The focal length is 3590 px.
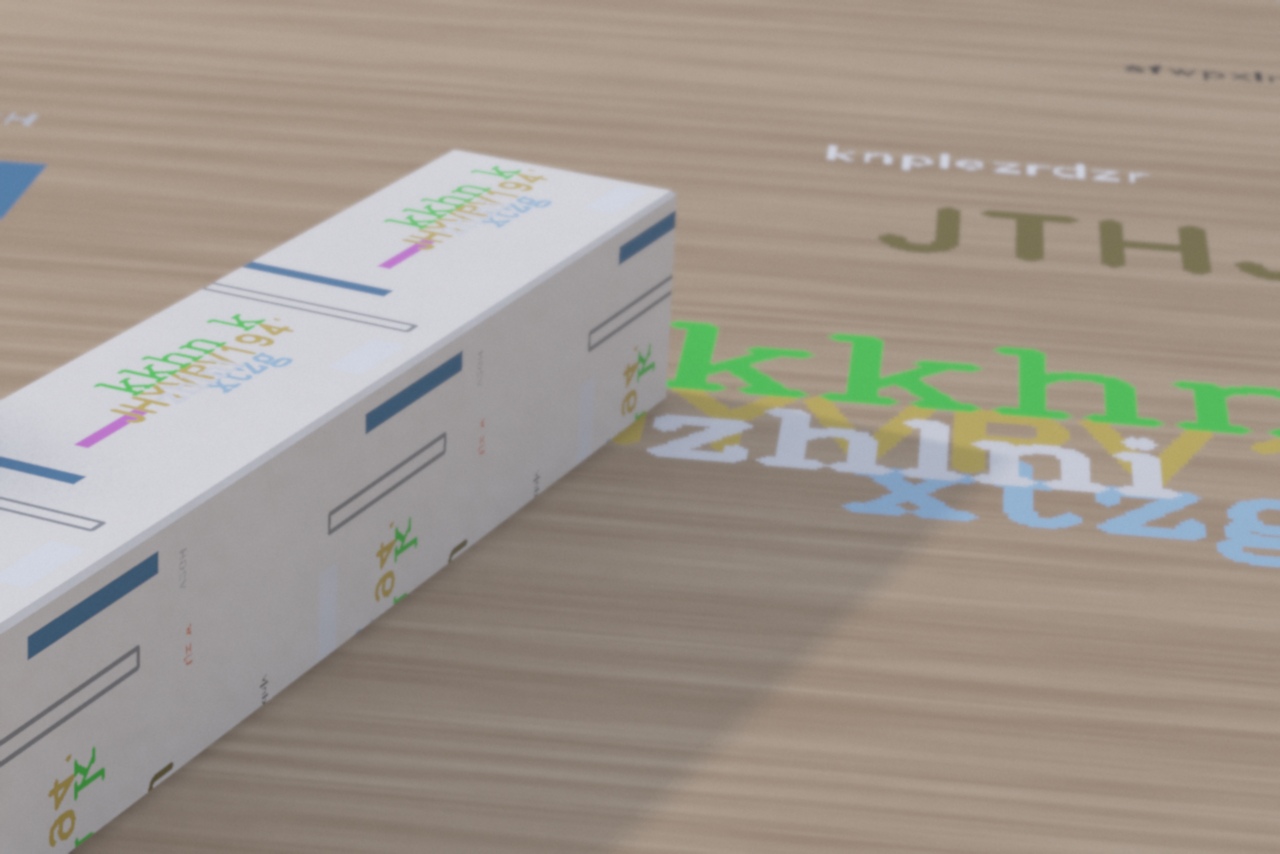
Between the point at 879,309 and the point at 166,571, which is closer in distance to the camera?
the point at 166,571

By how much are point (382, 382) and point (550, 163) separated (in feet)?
0.736

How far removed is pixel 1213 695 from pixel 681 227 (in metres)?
0.210

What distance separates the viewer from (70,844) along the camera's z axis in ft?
1.475

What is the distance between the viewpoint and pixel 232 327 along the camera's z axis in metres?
0.521

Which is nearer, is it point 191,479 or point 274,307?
point 191,479

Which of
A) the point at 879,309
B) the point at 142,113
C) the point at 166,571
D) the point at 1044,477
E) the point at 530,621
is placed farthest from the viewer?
the point at 142,113

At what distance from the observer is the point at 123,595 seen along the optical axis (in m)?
0.449

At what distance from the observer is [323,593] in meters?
0.501

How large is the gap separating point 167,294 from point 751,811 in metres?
0.212

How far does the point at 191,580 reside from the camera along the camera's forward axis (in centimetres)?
46.5

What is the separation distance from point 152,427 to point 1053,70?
366 millimetres

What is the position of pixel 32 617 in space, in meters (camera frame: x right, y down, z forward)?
(-0.073, 0.023, 0.430)

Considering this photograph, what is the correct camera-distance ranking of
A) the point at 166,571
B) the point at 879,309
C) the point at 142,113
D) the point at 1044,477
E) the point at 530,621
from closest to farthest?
the point at 166,571 < the point at 530,621 < the point at 1044,477 < the point at 879,309 < the point at 142,113

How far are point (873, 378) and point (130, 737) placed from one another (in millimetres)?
199

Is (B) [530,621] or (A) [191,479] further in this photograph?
(B) [530,621]

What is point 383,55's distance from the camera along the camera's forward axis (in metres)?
0.790

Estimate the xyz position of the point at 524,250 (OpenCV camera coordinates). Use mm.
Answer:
(-18, -27, 559)

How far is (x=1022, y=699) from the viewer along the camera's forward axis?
1.658ft

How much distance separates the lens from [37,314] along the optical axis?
0.629 meters

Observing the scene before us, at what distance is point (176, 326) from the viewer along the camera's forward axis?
1.709 ft

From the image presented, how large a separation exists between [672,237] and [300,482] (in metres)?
0.124

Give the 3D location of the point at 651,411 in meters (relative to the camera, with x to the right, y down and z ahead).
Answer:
(0.002, -0.003, 0.601)
